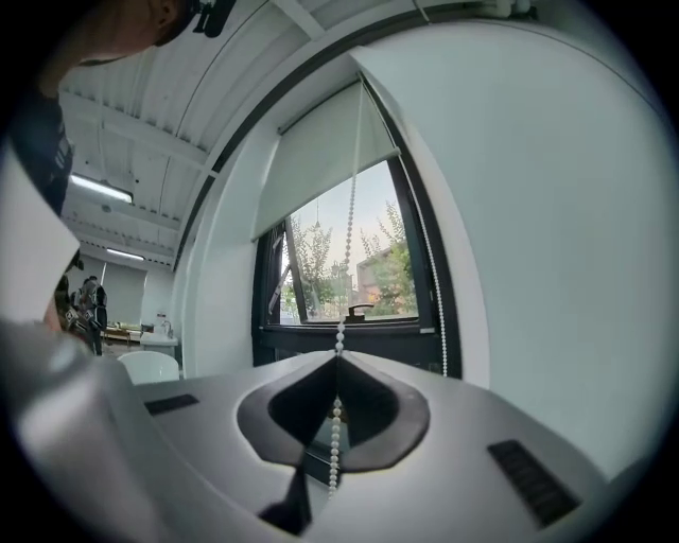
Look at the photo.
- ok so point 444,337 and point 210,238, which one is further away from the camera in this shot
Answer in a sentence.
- Of point 444,337 and point 210,238, the one farther from the camera is point 210,238.
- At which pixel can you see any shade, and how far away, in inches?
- 318,159, 24.7 inches
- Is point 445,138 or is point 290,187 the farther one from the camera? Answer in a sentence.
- Of point 445,138 and point 290,187, the more remote from the camera is point 290,187.
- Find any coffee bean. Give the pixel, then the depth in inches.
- This photo doesn't show any coffee bean.
